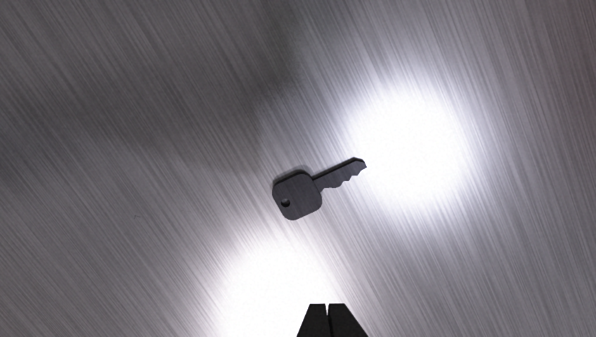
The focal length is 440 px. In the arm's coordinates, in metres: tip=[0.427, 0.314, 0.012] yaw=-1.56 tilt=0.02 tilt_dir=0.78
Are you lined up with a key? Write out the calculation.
Key: pixel (311, 189)
Going straight down, the gripper lands at: (314, 208)
Error right in the picture ~ -0.002 m
Error up in the picture ~ 0.009 m
Picture right, in the arm's axes = (cos(yaw), sin(yaw)) = (cos(-1.56), sin(-1.56)) = (0.011, -1.000)
Picture up, in the arm's axes = (-sin(yaw), cos(yaw)) = (1.000, 0.011)
Move = error right * picture right + error up * picture up = -0.002 * (0.011, -1.000) + 0.009 * (1.000, 0.011) = (0.009, 0.002) m
Goal = tip + move = (0.427, 0.314) + (0.009, 0.002) = (0.436, 0.316) m
Length of the move = sqrt(0.009**2 + 0.002**2) = 0.009 m
Lined up (within 0.02 m)? 0.009 < 0.02, so yes
